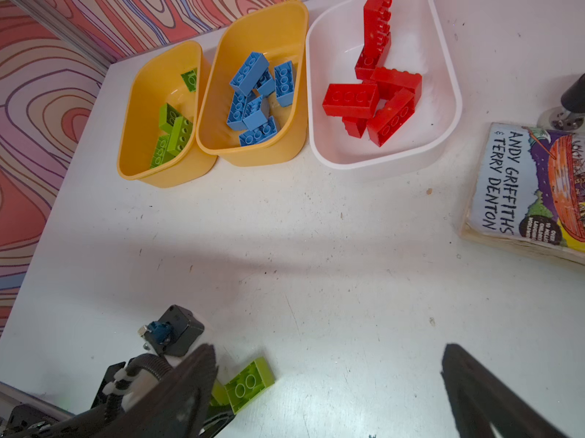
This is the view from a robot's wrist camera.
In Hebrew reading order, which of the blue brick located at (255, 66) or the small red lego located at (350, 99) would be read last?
the blue brick

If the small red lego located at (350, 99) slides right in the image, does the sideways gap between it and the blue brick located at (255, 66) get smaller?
no

